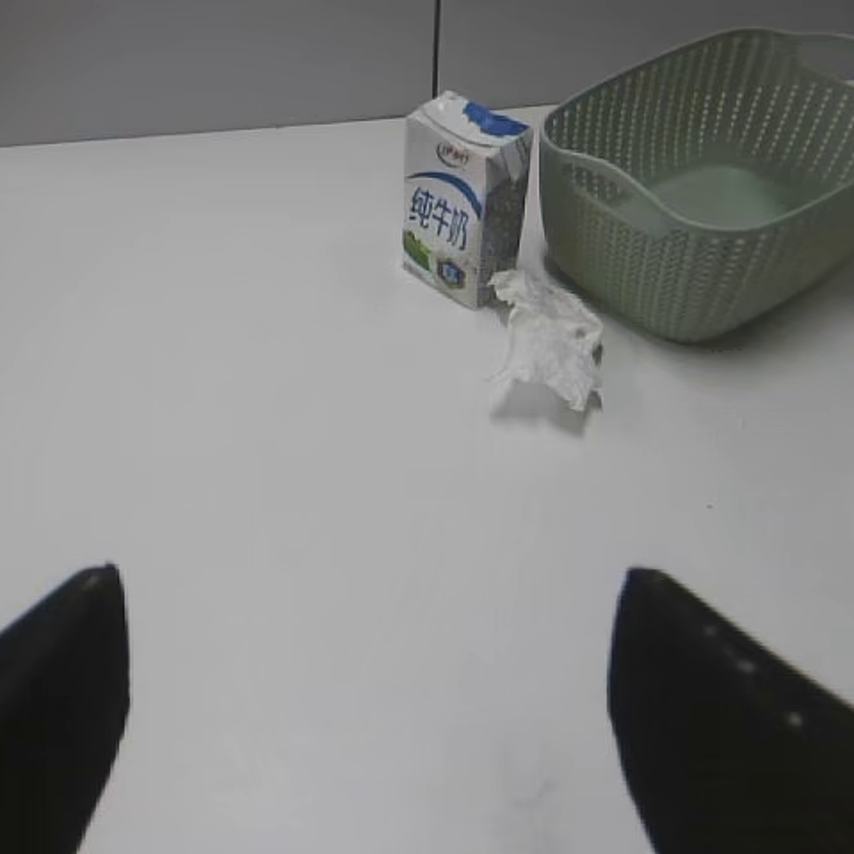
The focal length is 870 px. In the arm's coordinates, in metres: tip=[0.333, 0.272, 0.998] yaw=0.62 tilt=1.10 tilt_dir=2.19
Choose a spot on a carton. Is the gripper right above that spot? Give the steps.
Carton: at (463, 200)
Where the gripper would land: below the image
Gap right in the image ≈ 0.061 m
Gap up in the image ≈ 0.358 m
Image right, in the arm's axes = (cos(yaw), sin(yaw)) = (cos(0.62), sin(0.62)) = (0.814, 0.581)
Image up, in the arm's axes = (-sin(yaw), cos(yaw)) = (-0.581, 0.814)
Move = gap right × image right + gap up × image up = 0.061 × (0.814, 0.581) + 0.358 × (-0.581, 0.814) = (-0.158, 0.327) m
New position = tip + move = (0.333, 0.272) + (-0.158, 0.327) = (0.175, 0.599) m
Length of the move = √((-0.158)² + 0.327²) = 0.363 m
Lined up (within 0.02 m)? 0.363 ≥ 0.02, so no
